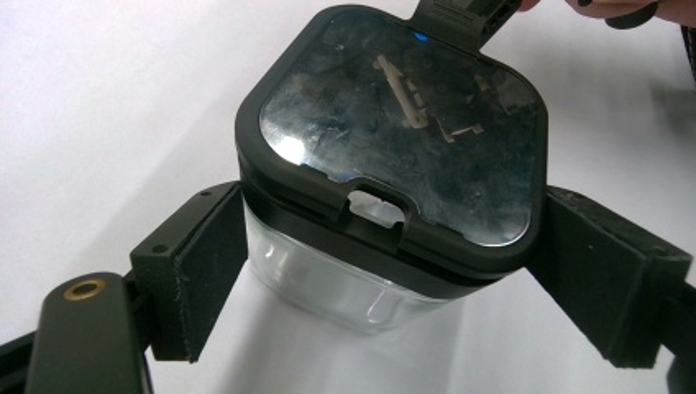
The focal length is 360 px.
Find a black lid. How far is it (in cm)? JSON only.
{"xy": [383, 112], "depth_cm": 9.7}
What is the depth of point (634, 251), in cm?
6.2
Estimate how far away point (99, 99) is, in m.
0.177
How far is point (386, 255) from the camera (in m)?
0.084
